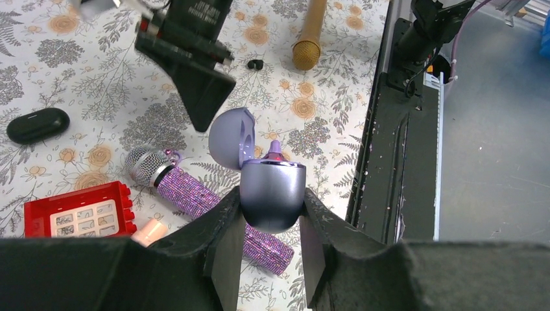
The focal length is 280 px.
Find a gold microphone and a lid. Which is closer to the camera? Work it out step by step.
Gold microphone: at (306, 51), depth: about 46.3 cm
Lid: at (231, 145), depth: about 11.3 cm
Comparison: 11.3 < 46.3
Closer: lid
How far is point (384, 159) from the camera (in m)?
0.45
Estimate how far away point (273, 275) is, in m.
0.35
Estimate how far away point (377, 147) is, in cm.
46.2
